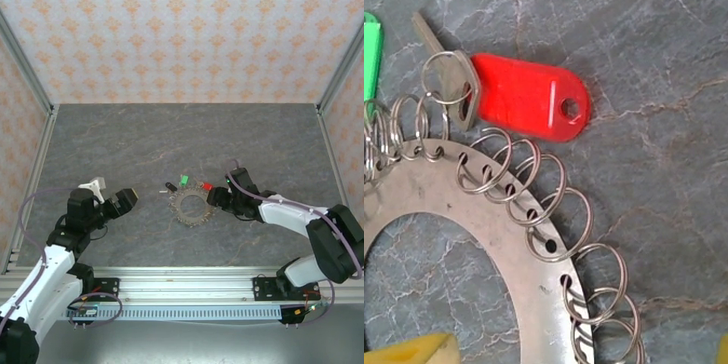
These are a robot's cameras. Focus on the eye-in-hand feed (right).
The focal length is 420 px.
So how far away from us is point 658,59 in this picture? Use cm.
~11.4 cm
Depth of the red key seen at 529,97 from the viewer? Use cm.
~12.8 cm
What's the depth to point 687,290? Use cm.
~10.9 cm
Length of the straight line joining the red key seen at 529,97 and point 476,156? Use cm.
~3.1 cm
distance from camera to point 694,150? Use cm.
~10.8 cm
